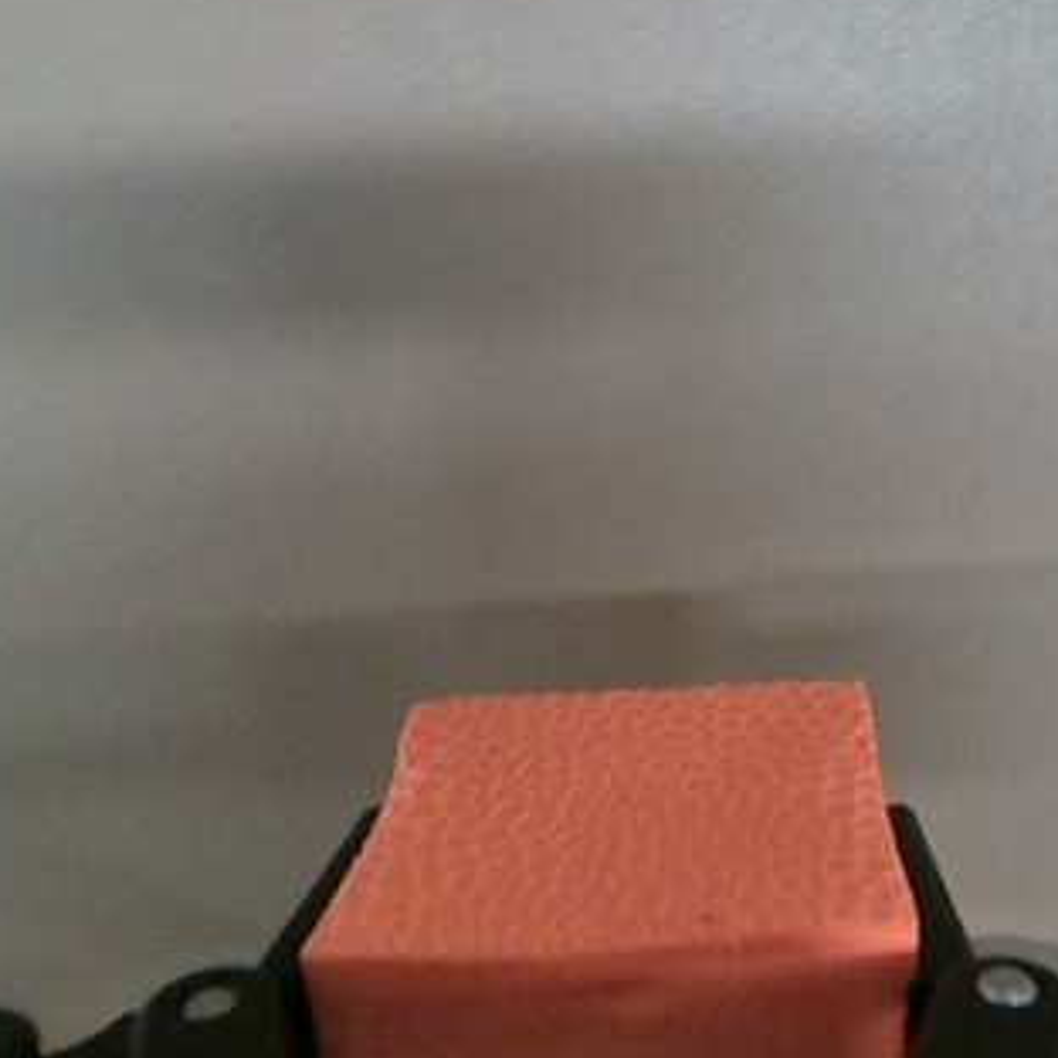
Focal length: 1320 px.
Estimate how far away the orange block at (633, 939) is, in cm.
12.3
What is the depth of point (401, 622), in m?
0.226
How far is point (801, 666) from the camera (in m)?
0.229
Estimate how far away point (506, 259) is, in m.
0.215
